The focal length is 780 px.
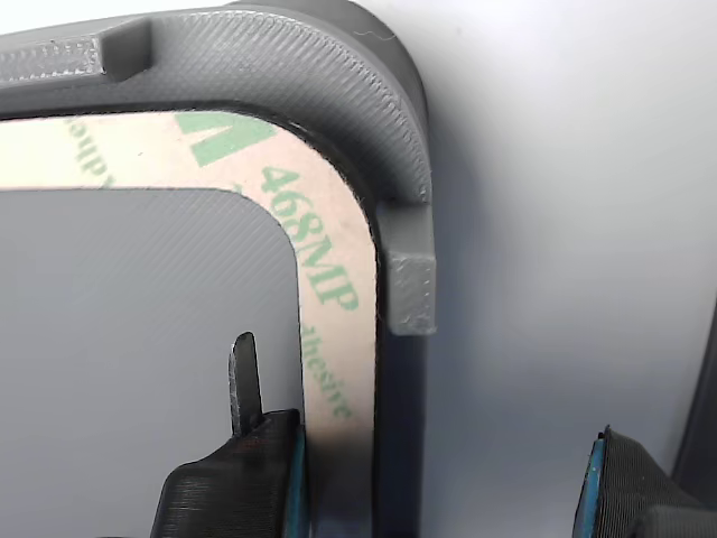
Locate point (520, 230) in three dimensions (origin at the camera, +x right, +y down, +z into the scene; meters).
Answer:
(0.035, -0.013, 0.180)

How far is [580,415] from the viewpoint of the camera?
20.3cm

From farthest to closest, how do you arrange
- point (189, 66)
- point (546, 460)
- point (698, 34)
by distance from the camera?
point (546, 460), point (698, 34), point (189, 66)

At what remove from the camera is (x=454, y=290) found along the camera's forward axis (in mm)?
188

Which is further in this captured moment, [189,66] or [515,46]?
[515,46]

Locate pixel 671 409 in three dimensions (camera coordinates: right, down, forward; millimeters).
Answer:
(85, 35, 202)

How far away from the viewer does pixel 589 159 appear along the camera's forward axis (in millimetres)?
170

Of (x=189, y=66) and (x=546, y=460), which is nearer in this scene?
(x=189, y=66)

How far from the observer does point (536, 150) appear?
0.559ft

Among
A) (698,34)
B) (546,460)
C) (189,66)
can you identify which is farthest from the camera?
(546,460)

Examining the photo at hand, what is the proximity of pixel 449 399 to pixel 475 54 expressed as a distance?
0.298 feet

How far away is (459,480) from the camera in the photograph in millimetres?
216

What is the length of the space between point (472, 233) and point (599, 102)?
4.4 cm

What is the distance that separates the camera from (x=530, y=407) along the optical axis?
20.3cm

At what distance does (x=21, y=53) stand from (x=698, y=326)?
6.82 inches

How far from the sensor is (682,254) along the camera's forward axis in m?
0.180

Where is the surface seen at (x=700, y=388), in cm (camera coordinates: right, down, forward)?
(9.2, 2.9, 19.7)

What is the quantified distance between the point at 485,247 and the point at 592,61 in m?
0.052

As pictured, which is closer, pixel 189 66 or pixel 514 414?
pixel 189 66

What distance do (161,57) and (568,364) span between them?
132mm

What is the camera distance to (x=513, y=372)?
0.198 m

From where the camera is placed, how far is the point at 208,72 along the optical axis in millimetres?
113

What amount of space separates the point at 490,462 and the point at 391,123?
12.5cm
